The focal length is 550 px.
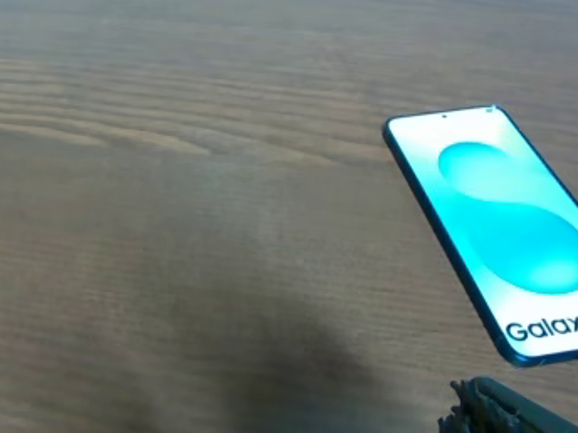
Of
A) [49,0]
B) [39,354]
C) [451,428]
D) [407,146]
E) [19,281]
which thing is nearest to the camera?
[451,428]

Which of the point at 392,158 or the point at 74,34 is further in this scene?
the point at 74,34

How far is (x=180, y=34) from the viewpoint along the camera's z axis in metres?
0.394

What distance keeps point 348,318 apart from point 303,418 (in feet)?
0.171

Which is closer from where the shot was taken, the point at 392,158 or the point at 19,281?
the point at 19,281

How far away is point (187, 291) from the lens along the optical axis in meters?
0.251

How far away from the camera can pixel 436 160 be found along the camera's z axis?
1.041ft

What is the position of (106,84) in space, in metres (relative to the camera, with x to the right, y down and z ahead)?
(-0.121, -0.088, 0.348)

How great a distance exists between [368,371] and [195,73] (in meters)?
0.228

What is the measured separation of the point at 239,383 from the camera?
22.5cm

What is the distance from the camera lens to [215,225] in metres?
0.278

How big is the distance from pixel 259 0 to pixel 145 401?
33.2cm

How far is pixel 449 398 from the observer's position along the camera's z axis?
0.233 meters

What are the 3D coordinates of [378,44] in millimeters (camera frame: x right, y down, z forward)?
(62, -123, 405)

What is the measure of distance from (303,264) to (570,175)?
0.166 meters

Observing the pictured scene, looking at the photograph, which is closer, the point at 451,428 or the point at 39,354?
the point at 451,428

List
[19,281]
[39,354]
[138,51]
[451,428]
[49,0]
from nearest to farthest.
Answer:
[451,428], [39,354], [19,281], [138,51], [49,0]

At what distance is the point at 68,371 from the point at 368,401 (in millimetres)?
124

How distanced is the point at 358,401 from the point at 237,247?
0.091 meters

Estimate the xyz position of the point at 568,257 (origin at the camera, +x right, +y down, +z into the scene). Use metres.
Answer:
(0.129, 0.019, 0.279)

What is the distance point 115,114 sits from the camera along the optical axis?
328 mm

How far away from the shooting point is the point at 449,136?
33.1cm

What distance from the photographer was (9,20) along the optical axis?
389 millimetres
